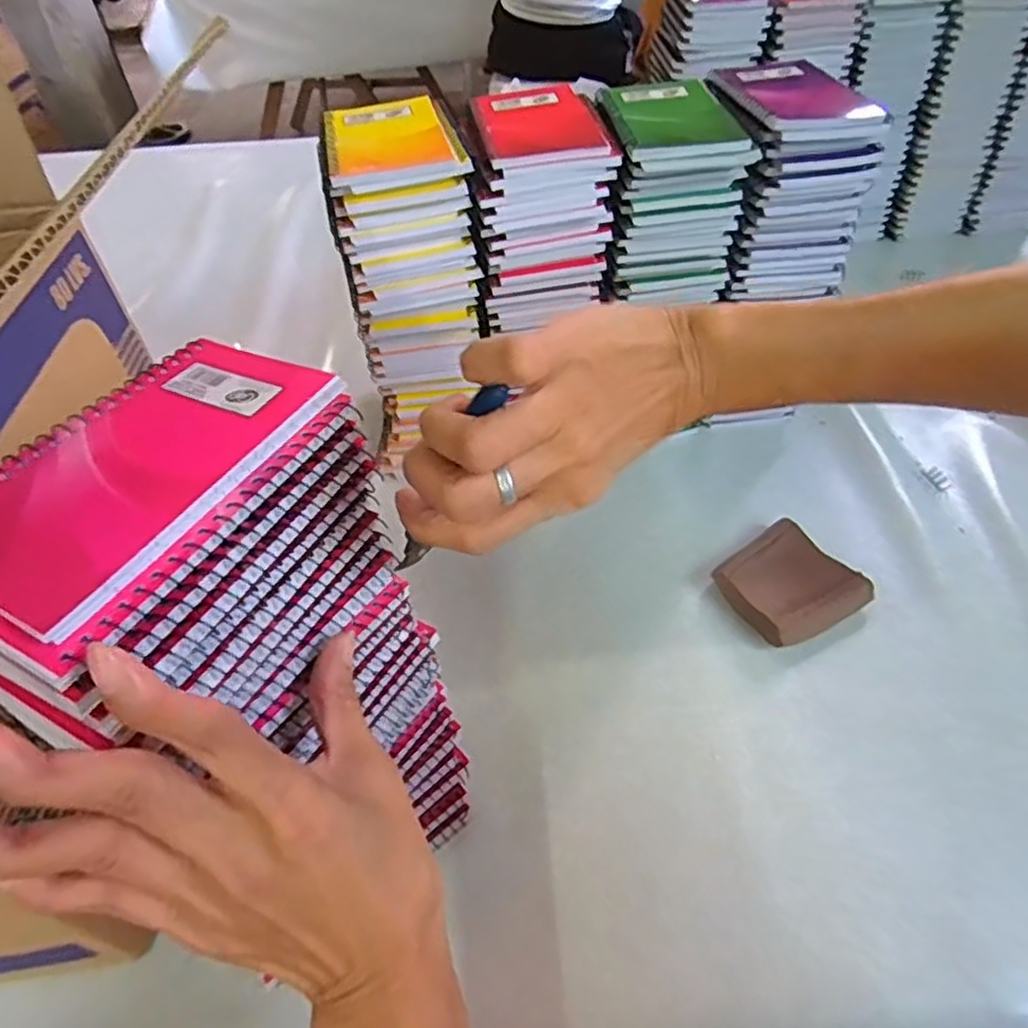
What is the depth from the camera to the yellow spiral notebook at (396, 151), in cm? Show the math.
Edges: (323, 158), (457, 135)
Real size parallel to the image plane ≈ 9.6 cm
Size in pixels = √((457 − 323)² + (158 − 135)²) = 136 px
Focal length ≈ 690 px
Distance = focal length × real size ÷ size in pixels = 690 × 9.6 ÷ 136 = 48.7 cm
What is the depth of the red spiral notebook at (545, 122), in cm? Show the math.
Edges: (476, 131), (605, 127)
Real size parallel to the image plane ≈ 9.3 cm
Size in pixels = √((605 − 476)² + (131 − 127)²) = 129 px
Distance = focal length × real size ÷ size in pixels = 690 × 9.3 ÷ 129 = 49.7 cm
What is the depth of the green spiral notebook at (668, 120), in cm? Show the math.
Edges: (600, 95), (758, 155)
Real size parallel to the image plane ≈ 12.4 cm
Size in pixels = √((758 − 600)² + (155 − 95)²) = 169 px
Distance = focal length × real size ÷ size in pixels = 690 × 12.4 ÷ 169 = 50.6 cm
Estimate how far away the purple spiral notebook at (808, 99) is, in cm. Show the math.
Edges: (707, 77), (886, 130)
Real size parallel to the image plane ≈ 14.0 cm
Size in pixels = √((886 − 707)² + (130 − 77)²) = 187 px
Distance = focal length × real size ÷ size in pixels = 690 × 14.0 ÷ 187 = 51.7 cm
